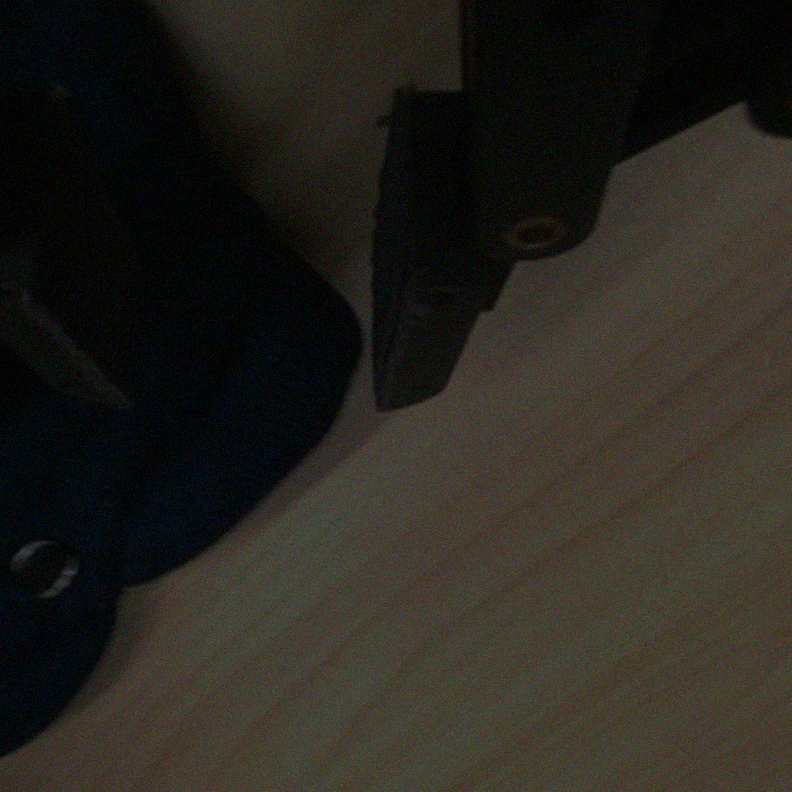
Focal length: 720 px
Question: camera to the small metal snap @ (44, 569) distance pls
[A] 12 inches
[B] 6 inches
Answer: [B] 6 inches

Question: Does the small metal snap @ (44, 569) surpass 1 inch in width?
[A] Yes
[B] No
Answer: [B] No

